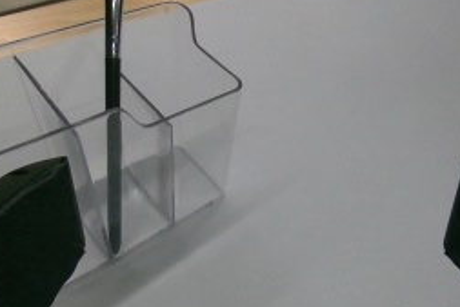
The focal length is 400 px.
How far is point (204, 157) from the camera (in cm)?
21.0
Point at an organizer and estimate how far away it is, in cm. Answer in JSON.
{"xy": [4, 104], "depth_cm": 17.8}
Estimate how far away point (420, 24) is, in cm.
43.8
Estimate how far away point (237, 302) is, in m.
0.217
